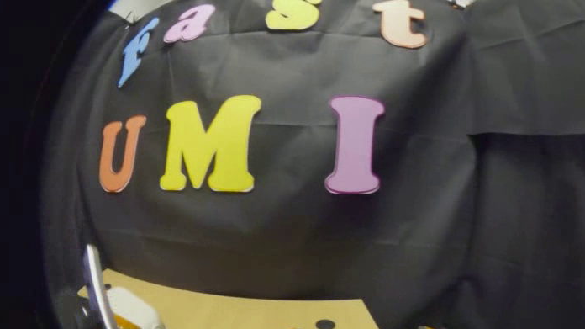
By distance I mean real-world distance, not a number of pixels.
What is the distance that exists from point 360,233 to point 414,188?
260mm

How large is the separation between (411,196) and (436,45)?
2.350ft

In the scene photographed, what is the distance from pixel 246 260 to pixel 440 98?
3.127 ft

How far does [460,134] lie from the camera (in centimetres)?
90.6

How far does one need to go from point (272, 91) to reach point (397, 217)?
636mm

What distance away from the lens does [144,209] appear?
2.882 feet

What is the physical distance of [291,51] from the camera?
2.981ft

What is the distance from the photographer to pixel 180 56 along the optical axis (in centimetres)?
92.3

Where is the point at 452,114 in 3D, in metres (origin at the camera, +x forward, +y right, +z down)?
(0.912, 0.576, -0.249)

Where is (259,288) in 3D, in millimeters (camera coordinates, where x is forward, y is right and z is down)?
(847, -129, 459)

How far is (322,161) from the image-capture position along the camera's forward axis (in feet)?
2.85

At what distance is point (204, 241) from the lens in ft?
2.84

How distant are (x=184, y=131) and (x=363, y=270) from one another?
814 millimetres

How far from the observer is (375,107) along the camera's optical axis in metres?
0.88

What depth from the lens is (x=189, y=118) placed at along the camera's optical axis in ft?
2.95

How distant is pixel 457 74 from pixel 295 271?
1061 mm

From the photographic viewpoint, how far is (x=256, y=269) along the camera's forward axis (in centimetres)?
85.1

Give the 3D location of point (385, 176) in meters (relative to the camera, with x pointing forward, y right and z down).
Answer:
(0.870, 0.302, 0.036)
